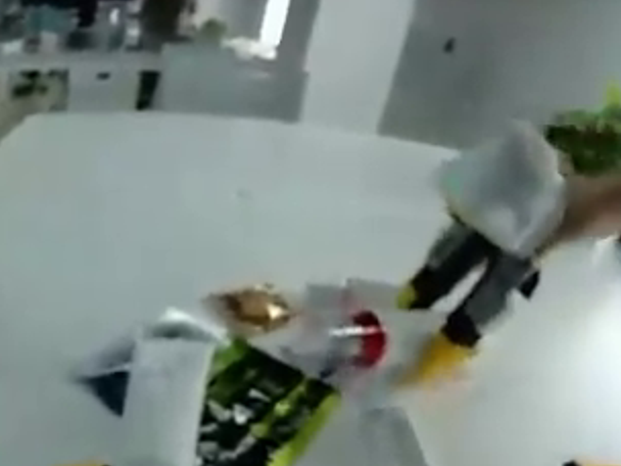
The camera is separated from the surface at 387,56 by 285.7cm.
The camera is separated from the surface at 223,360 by 30.8cm.
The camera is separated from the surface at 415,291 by 35.6cm.
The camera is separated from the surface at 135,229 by 46.7cm.
